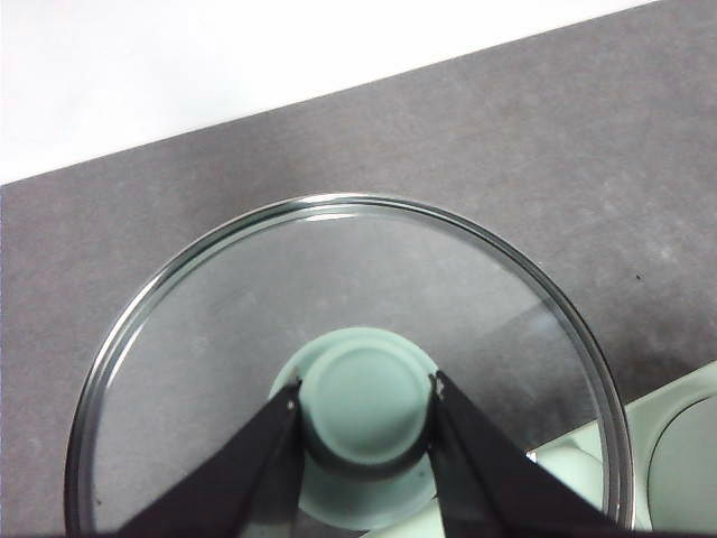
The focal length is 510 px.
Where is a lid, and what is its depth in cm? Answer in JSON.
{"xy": [250, 311], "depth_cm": 39.7}
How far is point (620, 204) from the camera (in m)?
0.478
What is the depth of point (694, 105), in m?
0.539
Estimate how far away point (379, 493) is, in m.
0.108
